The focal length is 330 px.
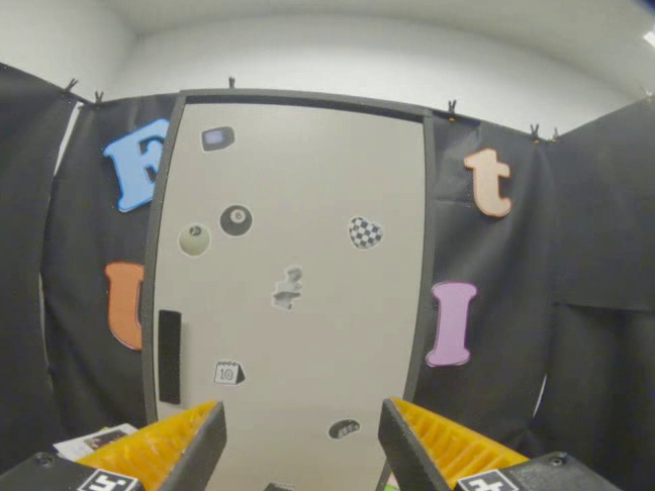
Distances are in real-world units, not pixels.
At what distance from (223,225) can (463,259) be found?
75.7cm

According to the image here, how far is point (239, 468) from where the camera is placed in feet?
1.109

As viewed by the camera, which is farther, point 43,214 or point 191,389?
point 43,214

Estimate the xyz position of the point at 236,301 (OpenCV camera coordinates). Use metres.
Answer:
(-0.108, 0.075, 0.377)

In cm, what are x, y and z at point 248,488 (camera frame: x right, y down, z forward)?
(-10.3, 38.7, 33.3)

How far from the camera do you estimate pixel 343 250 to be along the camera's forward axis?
1.335 feet

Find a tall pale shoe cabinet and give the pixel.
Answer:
[296,313]

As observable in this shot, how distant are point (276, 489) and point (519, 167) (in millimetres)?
1220

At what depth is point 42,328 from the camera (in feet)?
2.665

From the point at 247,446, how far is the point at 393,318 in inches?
10.80

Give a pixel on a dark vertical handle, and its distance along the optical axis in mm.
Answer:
(169,357), 349 mm

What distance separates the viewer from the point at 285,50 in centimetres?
117.1

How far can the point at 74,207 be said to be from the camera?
3.002 feet

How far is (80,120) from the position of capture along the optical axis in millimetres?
981

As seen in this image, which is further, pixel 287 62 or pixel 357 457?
pixel 287 62

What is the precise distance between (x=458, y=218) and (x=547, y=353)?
62.4cm

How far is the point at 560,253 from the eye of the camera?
0.946 m

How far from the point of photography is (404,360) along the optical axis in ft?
1.304
